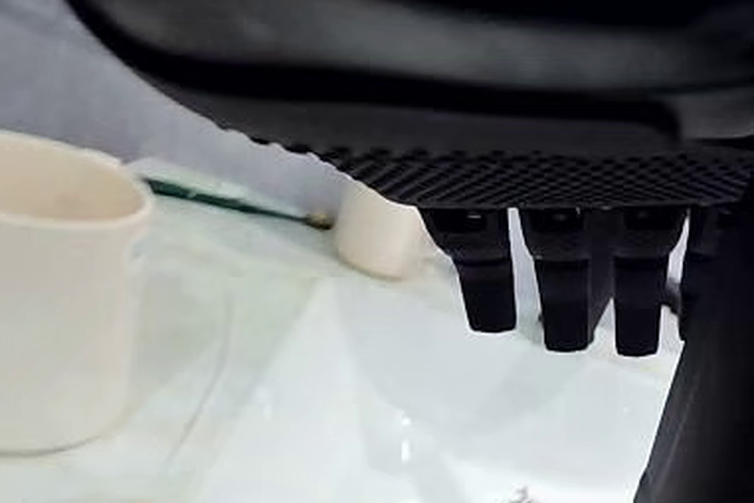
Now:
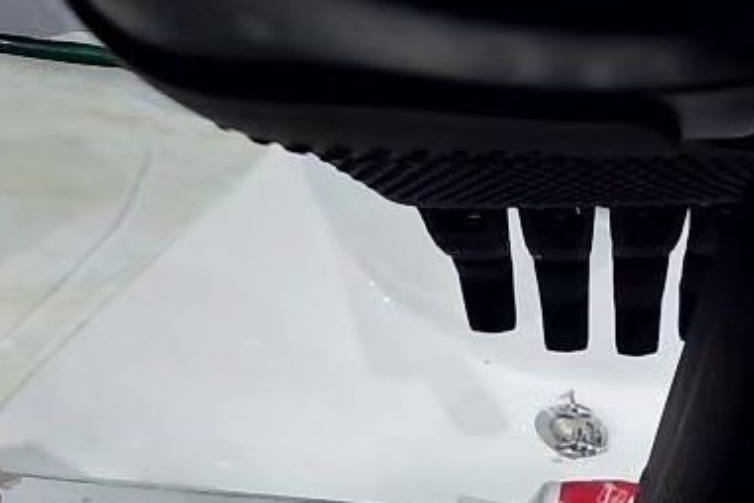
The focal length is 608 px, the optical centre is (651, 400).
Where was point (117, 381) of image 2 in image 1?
[246, 501]
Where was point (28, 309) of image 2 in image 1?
[177, 441]
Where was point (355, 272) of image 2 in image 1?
[366, 386]
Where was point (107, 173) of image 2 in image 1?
[204, 314]
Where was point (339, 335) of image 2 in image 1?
[350, 440]
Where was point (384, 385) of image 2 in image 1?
[379, 481]
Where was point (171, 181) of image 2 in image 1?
[250, 322]
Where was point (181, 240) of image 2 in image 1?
[266, 380]
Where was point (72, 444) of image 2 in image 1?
out of view
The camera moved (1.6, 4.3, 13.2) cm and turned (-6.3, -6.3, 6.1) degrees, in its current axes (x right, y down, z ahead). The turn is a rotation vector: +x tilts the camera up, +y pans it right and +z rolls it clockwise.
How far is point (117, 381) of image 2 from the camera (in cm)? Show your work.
Same point in image 1: (246, 501)
Lens distortion: small
Without the rotation = (246, 501) rotated by (6.3, 6.3, -6.1) degrees = (350, 465)
Parallax in x = 350 - 117 = 233 px
Pixels from centre = 350 - 651 = -301 px
Depth = (focal length * move right - pixels from centre * move ahead) / parallax = (608 * 1.6 - (-301) * 13.2) / 233 = (972.8 - (-3973.2)) / 233 = 4946 / 233 = 21.2 cm
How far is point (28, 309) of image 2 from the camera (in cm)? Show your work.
Same point in image 1: (177, 441)
Lens distortion: small
Without the rotation = (177, 441) rotated by (6.3, 6.3, -6.1) degrees = (281, 416)
Parallax in x = 281 - 28 = 253 px
Pixels from centre = 281 - 651 = -370 px
Depth = (focal length * move right - pixels from centre * move ahead) / parallax = (608 * 1.6 - (-370) * 13.2) / 253 = (972.8 - (-4884)) / 253 = 5856.8 / 253 = 23.1 cm
